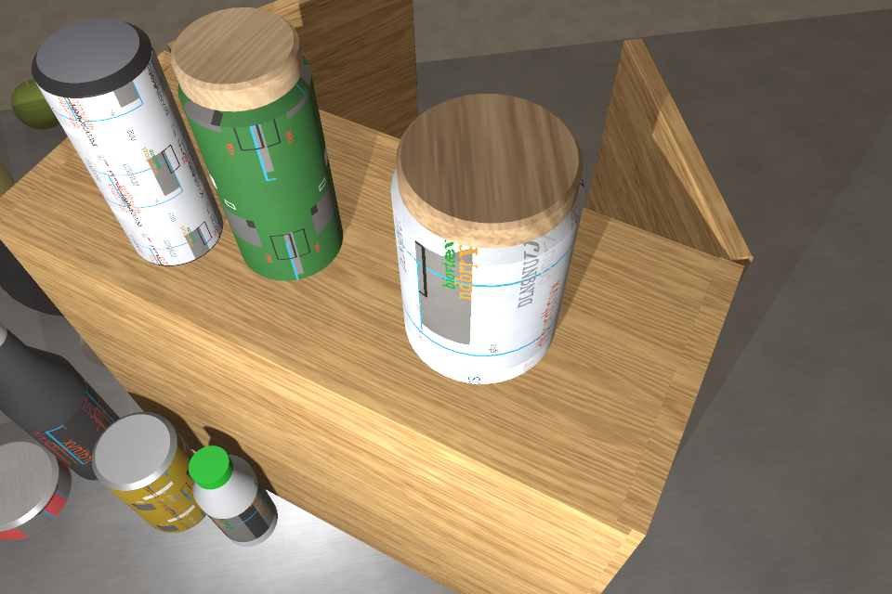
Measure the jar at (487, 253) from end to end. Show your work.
Real size ≈ 14.3 cm
Edges: (487, 94), (487, 383)
Size in pixels = 383 - 94 = 289 px
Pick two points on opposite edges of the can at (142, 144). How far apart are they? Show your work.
Real size ≈ 13.7 cm
Edges: (71, 24), (206, 252)
Size in pixels = √((206 - 71)² + (252 - 24)²) = 265 px
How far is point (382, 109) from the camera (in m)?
0.70
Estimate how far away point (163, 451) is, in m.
0.58
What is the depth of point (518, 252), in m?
0.29
